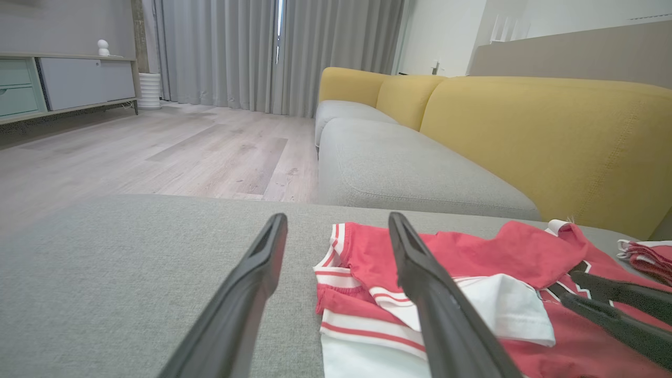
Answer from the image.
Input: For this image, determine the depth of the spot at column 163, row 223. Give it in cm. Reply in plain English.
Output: The camera is 31.1 cm from the spot at column 163, row 223.
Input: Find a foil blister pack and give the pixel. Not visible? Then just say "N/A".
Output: N/A
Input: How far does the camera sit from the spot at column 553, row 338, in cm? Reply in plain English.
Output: 18.4 cm, roughly.
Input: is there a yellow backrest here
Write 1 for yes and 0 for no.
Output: 1
